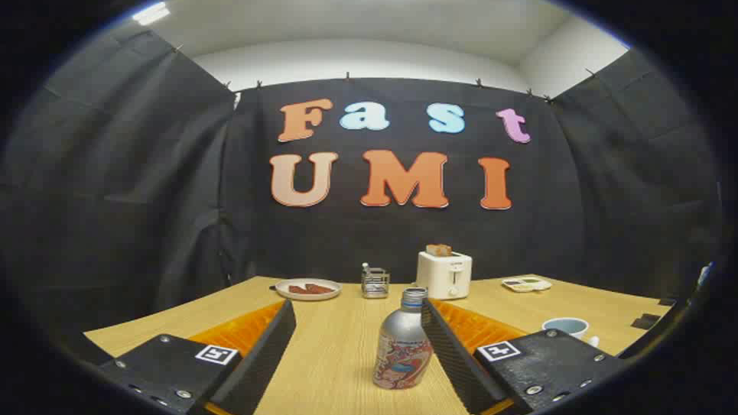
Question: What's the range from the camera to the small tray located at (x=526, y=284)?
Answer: 26.3 in

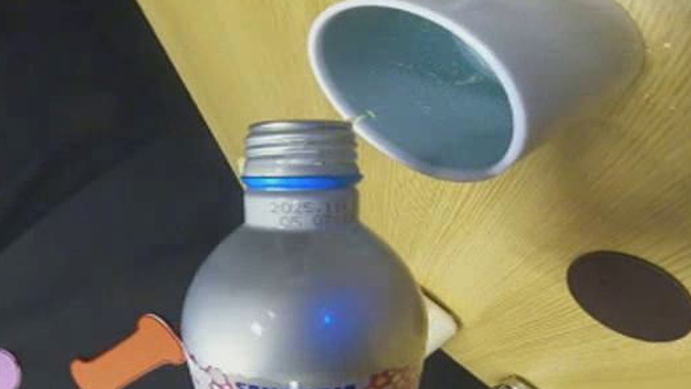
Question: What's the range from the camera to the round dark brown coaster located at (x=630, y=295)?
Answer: 8.2 in

